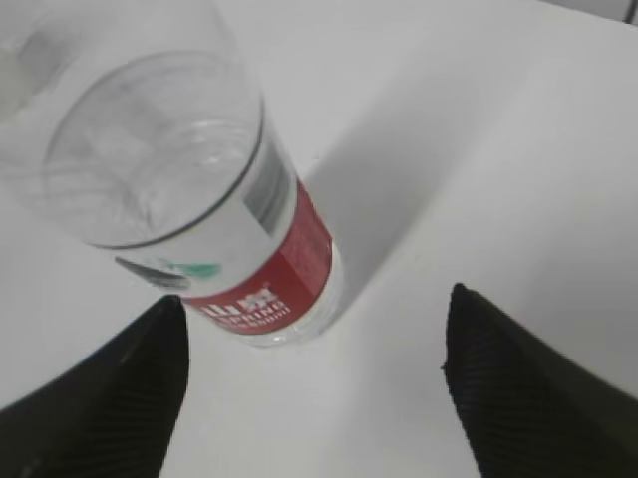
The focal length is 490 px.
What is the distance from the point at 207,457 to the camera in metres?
0.21

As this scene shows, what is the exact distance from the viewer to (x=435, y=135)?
25.5 cm

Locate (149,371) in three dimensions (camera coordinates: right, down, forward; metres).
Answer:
(-0.034, 0.029, 0.096)

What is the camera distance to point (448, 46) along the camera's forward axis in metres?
0.28

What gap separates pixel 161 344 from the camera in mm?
102

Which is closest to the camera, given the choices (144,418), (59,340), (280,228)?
(144,418)

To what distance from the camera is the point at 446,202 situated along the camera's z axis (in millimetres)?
236

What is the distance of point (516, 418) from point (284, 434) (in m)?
0.14

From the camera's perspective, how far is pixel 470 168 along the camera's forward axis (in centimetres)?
24.1

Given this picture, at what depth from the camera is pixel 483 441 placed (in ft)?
0.33

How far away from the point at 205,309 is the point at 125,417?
77mm

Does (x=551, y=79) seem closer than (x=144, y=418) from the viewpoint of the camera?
No

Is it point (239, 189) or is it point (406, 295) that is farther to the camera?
point (406, 295)

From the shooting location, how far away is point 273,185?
13.6cm

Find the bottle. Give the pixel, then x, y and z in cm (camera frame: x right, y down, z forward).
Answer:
(189, 189), at (-3.2, -0.8, 12.0)

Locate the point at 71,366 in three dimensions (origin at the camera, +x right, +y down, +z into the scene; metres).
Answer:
(-0.123, 0.072, 0.243)

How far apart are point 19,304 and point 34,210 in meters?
0.06

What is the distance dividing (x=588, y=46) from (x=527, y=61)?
0.03 m
